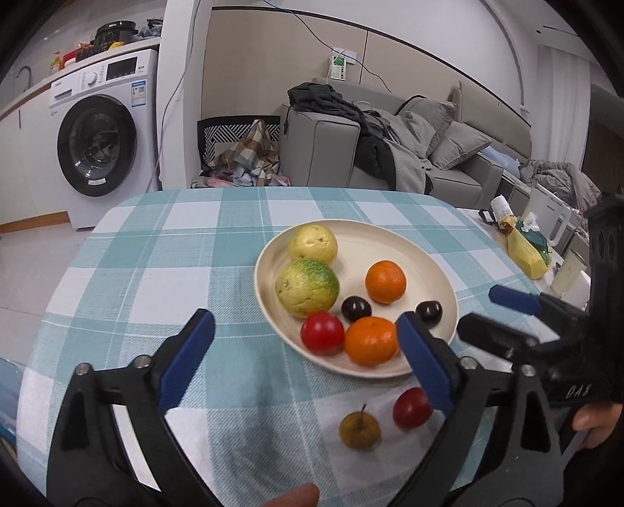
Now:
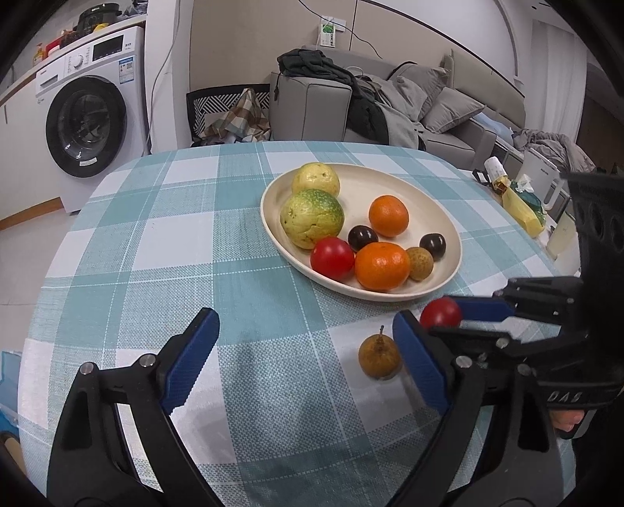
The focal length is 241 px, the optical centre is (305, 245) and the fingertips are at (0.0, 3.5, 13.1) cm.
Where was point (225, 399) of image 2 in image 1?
[212, 456]
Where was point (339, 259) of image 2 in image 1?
[329, 336]
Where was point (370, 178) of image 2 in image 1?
[370, 235]
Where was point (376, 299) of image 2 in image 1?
[363, 376]
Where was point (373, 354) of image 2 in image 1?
[352, 431]
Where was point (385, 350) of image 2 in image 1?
[364, 429]
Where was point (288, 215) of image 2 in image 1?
[283, 285]
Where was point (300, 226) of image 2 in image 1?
[295, 299]
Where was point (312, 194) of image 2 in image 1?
[309, 266]
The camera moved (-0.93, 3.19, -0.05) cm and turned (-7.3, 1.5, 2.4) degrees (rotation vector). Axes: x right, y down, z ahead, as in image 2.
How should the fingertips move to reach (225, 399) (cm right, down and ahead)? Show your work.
In image 1: (212, 456)
Lens distortion: too large to triangulate
Depth by eye: about 11.1 cm
Right of the camera: about -4.5 cm
Down from the camera: about 8.8 cm
Offset = (right, down, depth) - fingertips = (-4.5, 8.8, 11.1) - (0.0, 3.5, 13.1) = (-4.5, 5.3, -2.0) cm
Would the fingertips close on that exact spot? no
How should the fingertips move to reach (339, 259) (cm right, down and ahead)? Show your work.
In image 1: (329, 336)
Lens distortion: too large to triangulate
Depth by eye: about 16.0 cm
Right of the camera = (x - centre x) * depth / focal length = (339 - 305) * 16.0 / 241 = 2.3 cm
Down from the camera = (y - centre y) * depth / focal length = (259 - 245) * 16.0 / 241 = 0.9 cm
Offset = (right, down, depth) - fingertips = (2.3, 0.9, 16.0) - (0.0, 3.5, 13.1) = (2.3, -2.6, 2.9) cm
Would the fingertips close on that exact spot? no
